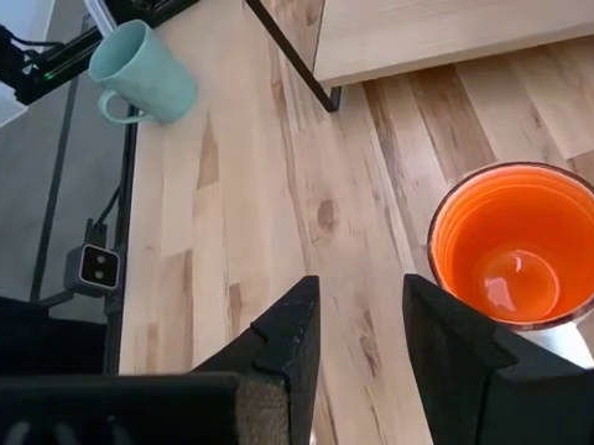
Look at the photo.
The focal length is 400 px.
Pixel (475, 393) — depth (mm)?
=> 62 mm.
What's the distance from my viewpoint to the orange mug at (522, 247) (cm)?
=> 25.8 cm.
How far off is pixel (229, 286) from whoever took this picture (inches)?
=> 15.5 in.
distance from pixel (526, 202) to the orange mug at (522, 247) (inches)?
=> 2.2 in.
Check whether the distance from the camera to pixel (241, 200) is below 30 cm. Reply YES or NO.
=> NO.
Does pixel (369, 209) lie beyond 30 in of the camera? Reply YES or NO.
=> NO.
